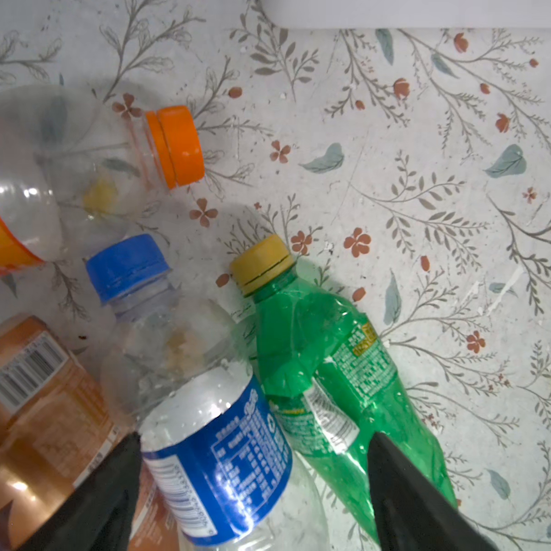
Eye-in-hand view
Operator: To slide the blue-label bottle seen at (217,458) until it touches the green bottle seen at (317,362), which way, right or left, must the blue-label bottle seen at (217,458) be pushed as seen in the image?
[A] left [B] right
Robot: B
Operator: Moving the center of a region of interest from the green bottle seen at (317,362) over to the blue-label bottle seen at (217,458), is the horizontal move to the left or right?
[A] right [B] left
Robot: B
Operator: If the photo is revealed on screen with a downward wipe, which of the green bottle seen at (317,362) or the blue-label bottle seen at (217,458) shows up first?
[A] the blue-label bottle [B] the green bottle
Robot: B
